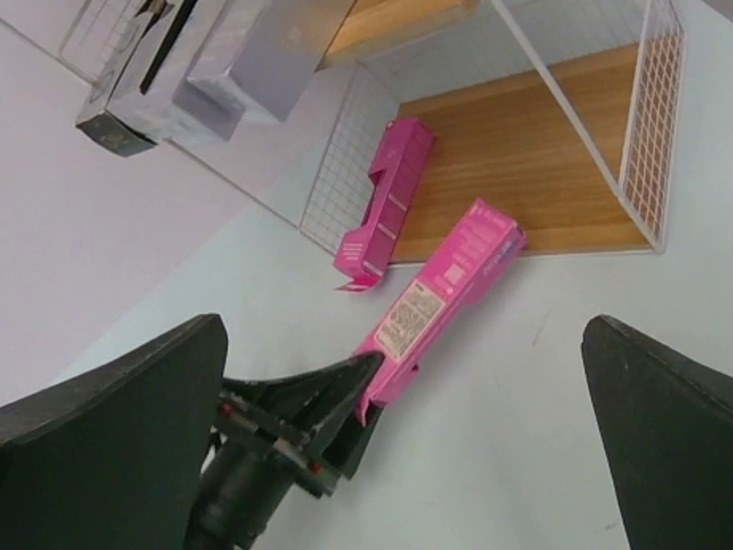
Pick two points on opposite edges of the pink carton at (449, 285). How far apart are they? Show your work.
Actual span ≈ 16.0 cm
Opposite edges: (362, 396), (506, 215)
Span in the image = √((506 - 362)² + (396 - 215)²) = 231 px
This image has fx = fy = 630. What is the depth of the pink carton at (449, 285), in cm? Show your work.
Depth = focal length · actual span / span in the image = 630 · 16.0 / 231 = 43.6 cm
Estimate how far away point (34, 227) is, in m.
0.736
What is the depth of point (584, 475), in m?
0.389
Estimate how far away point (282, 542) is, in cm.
51.4
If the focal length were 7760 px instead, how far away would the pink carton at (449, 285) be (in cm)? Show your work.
Depth = focal length · actual span / span in the image = 7760 · 16.0 / 231 = 537.5 cm
